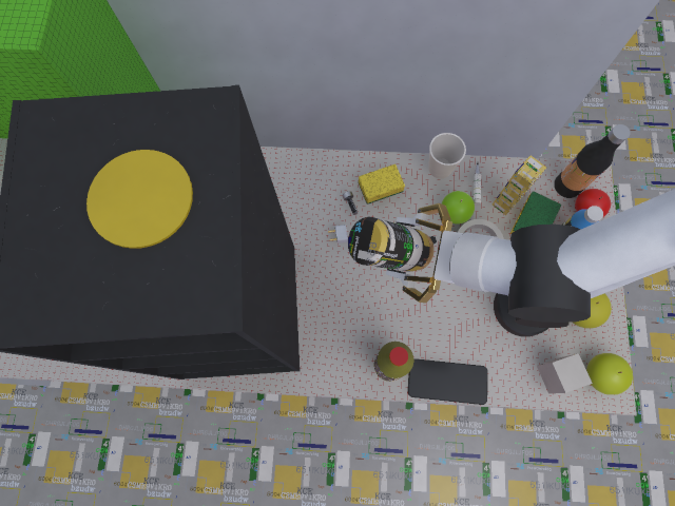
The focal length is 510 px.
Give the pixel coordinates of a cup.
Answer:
(445, 153)

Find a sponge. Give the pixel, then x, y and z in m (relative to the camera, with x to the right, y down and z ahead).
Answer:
(381, 183), at (0.094, -0.148, 1.102)

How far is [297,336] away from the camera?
1034 millimetres

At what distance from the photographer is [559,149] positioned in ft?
6.709

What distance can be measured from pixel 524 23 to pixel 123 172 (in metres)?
0.925

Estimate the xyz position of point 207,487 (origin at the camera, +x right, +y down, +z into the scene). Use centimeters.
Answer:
(-43.5, 78.4, 171.8)

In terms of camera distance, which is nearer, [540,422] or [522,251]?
[522,251]

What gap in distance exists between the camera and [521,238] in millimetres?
614

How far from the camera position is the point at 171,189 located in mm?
505

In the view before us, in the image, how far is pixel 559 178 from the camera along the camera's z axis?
1.100m

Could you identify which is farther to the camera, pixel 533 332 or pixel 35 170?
pixel 533 332

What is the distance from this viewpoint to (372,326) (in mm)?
1049

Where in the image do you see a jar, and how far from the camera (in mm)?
(389, 245), 702 mm

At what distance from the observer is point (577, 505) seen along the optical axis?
5.512 feet

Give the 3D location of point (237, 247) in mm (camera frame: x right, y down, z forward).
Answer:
(-95, -6, 490)

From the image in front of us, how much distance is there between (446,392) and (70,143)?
0.780 metres

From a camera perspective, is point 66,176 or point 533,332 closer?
point 66,176

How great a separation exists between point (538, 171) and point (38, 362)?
1052mm

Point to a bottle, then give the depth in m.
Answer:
(590, 162), 0.982 m

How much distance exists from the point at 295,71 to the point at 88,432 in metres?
1.404

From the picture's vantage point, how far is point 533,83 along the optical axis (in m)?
1.276
